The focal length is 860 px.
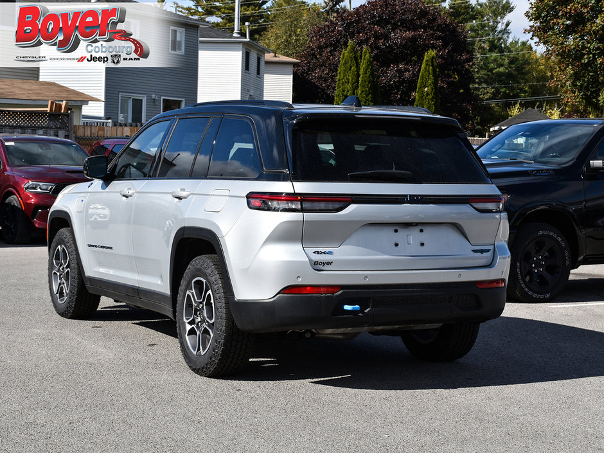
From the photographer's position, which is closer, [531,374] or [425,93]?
[531,374]

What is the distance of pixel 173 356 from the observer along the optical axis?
645 cm

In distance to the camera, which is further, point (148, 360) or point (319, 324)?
point (148, 360)

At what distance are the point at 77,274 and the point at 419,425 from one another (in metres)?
3.91

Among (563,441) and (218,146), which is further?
(218,146)

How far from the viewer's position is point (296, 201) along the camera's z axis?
507cm

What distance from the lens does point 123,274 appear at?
6.83m

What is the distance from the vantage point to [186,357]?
231 inches

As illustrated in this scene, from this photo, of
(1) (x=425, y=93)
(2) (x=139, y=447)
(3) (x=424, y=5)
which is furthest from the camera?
(3) (x=424, y=5)

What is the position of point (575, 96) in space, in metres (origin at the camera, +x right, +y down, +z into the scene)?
(8.06, -3.85, 25.39)

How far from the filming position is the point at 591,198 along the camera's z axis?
31.3 feet

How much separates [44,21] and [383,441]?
131ft

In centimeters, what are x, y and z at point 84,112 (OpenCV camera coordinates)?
(-1024, -539, 4056)

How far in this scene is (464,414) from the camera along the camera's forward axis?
16.5ft

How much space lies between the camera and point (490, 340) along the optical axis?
732cm

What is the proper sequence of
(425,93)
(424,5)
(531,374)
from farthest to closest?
1. (424,5)
2. (425,93)
3. (531,374)

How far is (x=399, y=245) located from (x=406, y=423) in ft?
3.65

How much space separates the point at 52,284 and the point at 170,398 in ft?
10.6

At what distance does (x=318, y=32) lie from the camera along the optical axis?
2344 inches

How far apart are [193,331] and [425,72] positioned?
4423cm

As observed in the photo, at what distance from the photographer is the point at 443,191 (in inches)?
216

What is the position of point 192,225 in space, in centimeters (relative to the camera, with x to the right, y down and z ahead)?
(-73, 0, 571)

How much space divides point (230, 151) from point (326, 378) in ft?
5.46
